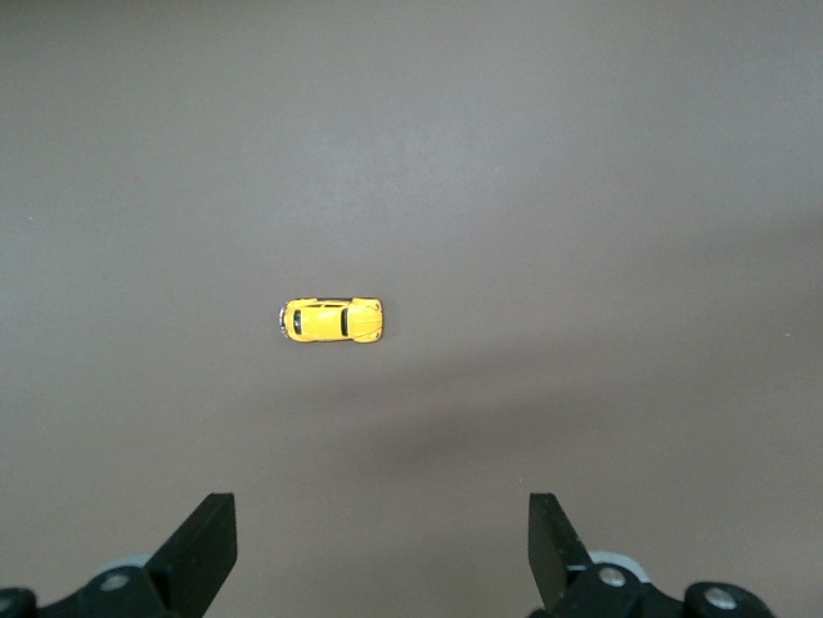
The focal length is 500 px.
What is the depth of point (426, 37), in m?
0.511
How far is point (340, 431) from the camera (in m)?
0.569
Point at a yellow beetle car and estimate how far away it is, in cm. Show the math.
Location: (310, 321)
Edges: (279, 319), (382, 319)
Apparent size = 382 - 279 = 103 px
True size ~ 11.1 cm
Distance from the camera = focal length * true size / apparent size = 500 * 11.1 / 103 = 53.9 cm
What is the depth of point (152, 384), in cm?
56.0
